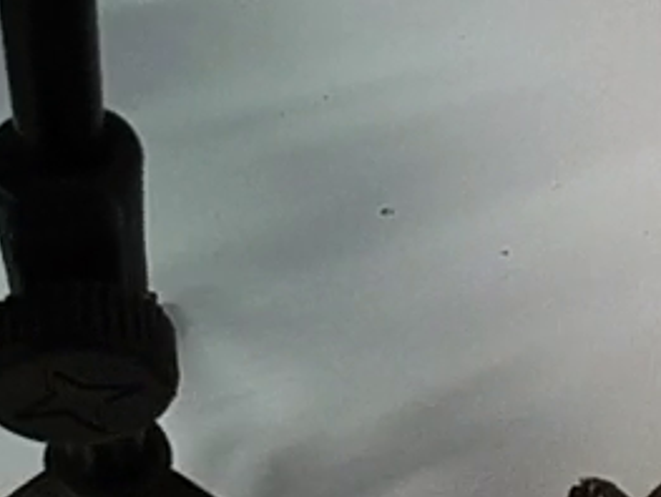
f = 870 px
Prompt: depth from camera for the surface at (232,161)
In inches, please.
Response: 13.1

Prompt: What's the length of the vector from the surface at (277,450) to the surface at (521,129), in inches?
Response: 7.1

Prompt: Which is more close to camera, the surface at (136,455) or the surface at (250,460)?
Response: surface at (136,455)

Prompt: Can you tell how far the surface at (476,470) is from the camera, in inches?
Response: 10.0

